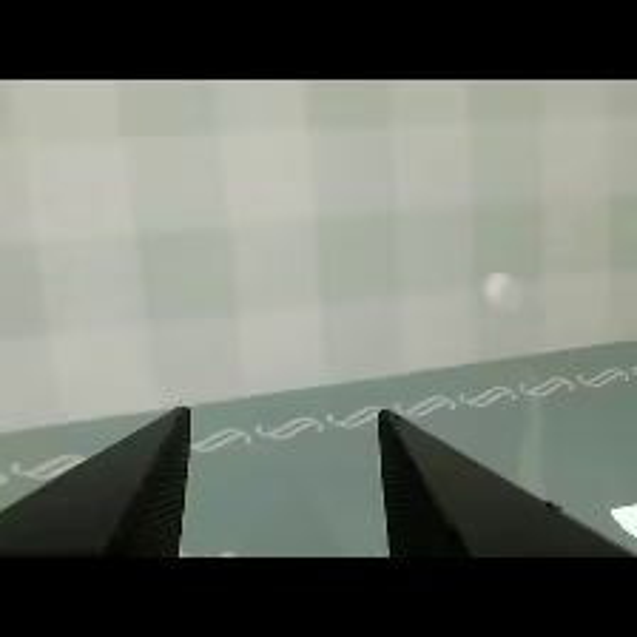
farther from viewpoint the point at <86, 194> vs the point at <476, 231>	The point at <476, 231>.
range the point at <132, 135> to the point at <368, 174>	4.0 inches.
depth reading for the point at <590, 231>	13.4 inches.
the point at <32, 516> distance from viewpoint	2.9 inches.
the point at <86, 194> / the point at <476, 231> distance	6.9 inches.
the point at <32, 516> / the point at <41, 467> distance	9.0 inches.
